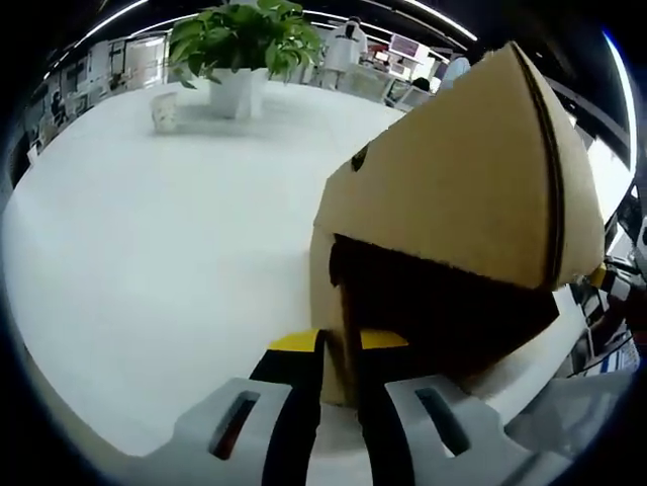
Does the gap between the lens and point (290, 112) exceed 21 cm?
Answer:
yes
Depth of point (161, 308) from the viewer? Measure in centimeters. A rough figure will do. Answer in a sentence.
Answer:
Point (161, 308) sits 14 cm from the camera.
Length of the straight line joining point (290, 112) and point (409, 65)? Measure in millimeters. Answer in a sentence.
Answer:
The segment joining point (290, 112) and point (409, 65) has a length of 3431 mm.
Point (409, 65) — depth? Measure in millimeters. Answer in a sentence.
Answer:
Point (409, 65) sits 2505 mm from the camera.
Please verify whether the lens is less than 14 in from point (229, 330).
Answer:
yes
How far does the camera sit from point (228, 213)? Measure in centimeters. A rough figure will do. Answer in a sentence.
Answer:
Point (228, 213) is at a depth of 23 cm.
